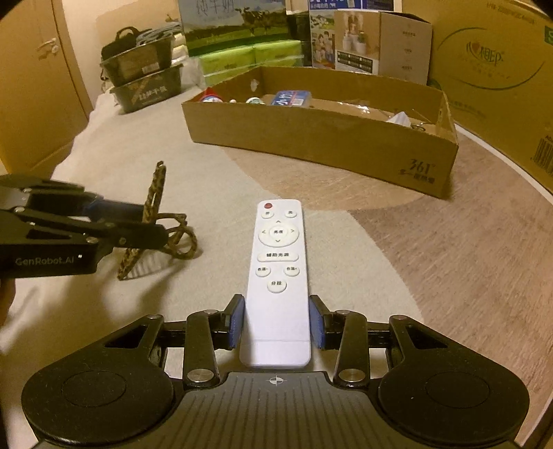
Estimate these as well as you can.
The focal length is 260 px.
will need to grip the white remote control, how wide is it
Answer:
Around 35 millimetres.
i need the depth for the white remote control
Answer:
Around 127 millimetres.
